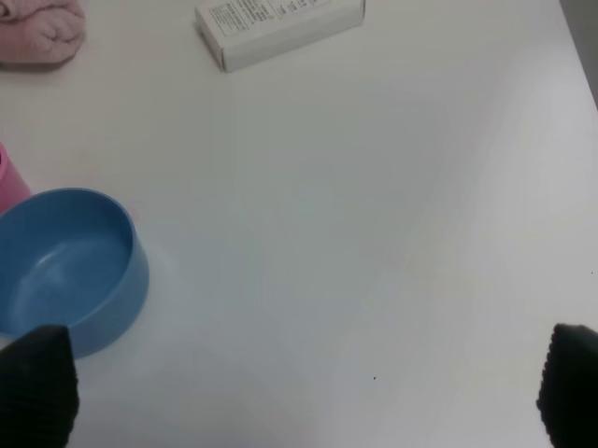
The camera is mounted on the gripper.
Q1. What direction, left or right, puts the gripper in line with the blue bowl at [64, 266]?
A1. left

Q2. Tool tip moves 21 in along its heading. Still short of the blue bowl at [64, 266] afterwards?
A2. no

